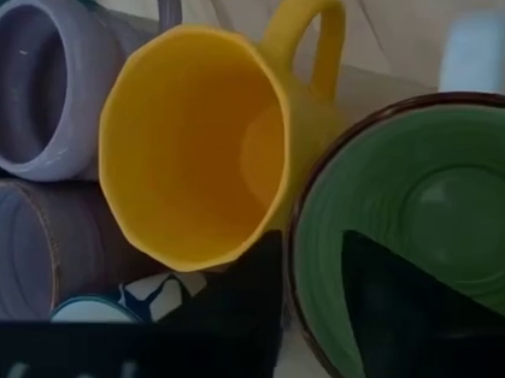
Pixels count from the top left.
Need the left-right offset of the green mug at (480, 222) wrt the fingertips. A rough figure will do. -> 57 mm right
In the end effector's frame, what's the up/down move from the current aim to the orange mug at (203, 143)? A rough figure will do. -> 6 mm up
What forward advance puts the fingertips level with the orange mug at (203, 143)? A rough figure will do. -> 99 mm
